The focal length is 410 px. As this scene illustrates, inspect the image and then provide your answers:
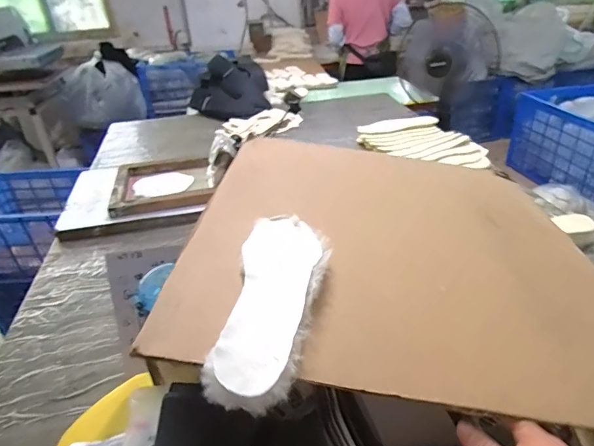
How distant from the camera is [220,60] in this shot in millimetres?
1771

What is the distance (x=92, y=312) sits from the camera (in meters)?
0.788

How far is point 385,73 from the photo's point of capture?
256.9 cm

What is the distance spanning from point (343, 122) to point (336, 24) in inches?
40.05

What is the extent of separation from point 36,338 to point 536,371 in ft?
2.557

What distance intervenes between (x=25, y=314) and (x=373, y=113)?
1.382 meters

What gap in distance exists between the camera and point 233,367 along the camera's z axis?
1.045ft

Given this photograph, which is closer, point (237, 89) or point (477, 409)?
point (477, 409)

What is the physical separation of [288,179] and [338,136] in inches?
36.83

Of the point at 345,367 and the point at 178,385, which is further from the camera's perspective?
the point at 178,385

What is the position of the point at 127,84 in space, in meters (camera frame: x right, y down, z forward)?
(-1.057, -0.866, 2.580)

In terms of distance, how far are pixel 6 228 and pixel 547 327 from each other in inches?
68.61

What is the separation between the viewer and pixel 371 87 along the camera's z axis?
98.50 inches

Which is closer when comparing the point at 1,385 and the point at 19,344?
the point at 1,385

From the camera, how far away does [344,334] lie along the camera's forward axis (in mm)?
386

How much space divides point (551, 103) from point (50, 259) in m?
2.680

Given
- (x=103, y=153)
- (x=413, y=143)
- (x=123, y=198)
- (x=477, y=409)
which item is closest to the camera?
(x=477, y=409)

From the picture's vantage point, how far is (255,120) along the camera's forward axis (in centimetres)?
162.1

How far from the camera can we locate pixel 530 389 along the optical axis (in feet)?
1.160

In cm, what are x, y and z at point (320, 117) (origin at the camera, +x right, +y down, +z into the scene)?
(9.6, -43.5, 168.0)

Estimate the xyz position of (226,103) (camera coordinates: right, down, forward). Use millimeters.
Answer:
(-289, -492, 1692)

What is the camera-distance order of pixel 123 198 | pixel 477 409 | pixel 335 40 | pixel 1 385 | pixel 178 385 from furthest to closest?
pixel 335 40, pixel 123 198, pixel 1 385, pixel 178 385, pixel 477 409

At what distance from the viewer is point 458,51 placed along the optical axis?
1.621 m
